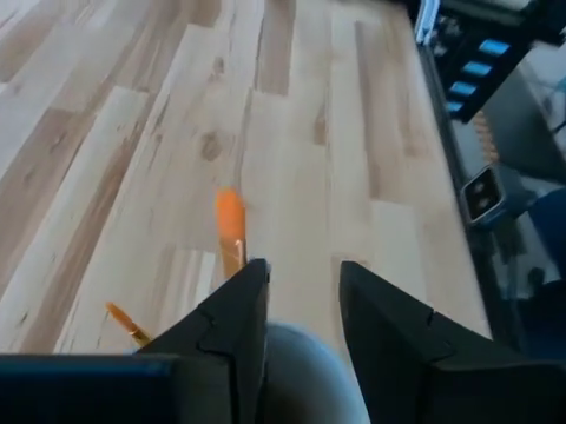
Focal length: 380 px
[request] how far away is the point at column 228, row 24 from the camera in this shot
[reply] ~49.1 centimeters
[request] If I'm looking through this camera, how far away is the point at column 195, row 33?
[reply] ~46.2 centimeters
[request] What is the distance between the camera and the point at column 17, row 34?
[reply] ~38.6 centimeters
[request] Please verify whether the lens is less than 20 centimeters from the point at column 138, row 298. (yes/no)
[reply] no
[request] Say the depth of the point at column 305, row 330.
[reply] ~28.2 centimeters
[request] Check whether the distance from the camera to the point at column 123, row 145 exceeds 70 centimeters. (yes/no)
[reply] no
